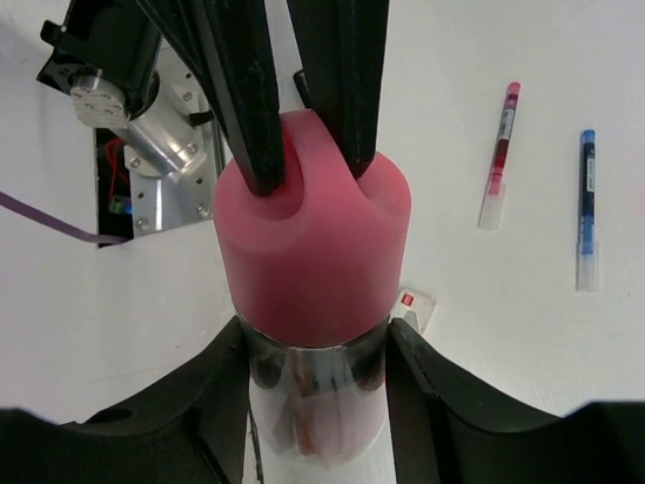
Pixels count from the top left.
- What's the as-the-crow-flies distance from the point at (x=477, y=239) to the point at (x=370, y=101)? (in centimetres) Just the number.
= 33.0
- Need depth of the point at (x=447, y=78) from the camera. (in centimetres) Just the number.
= 43.8
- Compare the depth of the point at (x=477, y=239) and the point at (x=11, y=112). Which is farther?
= point at (x=11, y=112)
